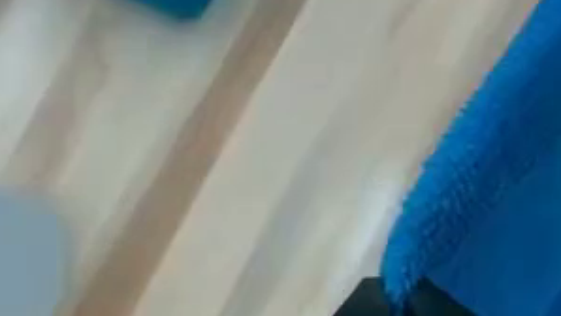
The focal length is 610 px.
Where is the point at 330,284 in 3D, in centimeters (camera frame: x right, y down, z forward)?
(2.4, 6.1, 28.7)

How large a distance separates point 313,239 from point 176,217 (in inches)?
3.16

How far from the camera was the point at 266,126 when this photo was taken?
0.323 meters

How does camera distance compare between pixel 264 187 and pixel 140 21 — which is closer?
pixel 264 187

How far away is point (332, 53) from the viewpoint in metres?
0.318

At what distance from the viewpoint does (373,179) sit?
0.955 feet

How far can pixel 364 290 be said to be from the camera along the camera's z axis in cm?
9.5

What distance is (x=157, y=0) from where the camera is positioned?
329mm

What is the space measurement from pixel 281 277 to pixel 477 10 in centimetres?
16.1

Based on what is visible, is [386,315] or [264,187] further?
[264,187]

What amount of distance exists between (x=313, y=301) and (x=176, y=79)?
15.0 cm

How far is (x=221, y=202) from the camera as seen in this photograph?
12.69 inches

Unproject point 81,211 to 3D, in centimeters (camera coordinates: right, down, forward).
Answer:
(-11.3, 3.1, 35.8)

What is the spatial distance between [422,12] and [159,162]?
0.531ft

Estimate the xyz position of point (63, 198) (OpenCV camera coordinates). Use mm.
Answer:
(-125, 24, 365)

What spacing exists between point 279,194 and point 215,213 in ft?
0.122

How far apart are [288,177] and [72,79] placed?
160 mm

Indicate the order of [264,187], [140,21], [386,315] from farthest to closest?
[140,21], [264,187], [386,315]

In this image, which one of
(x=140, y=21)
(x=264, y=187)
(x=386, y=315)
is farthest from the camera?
(x=140, y=21)

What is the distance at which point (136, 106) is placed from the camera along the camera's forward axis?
36.0 cm

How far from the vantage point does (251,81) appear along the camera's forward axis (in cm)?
33.3

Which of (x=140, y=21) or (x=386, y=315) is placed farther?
(x=140, y=21)

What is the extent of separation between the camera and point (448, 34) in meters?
0.294
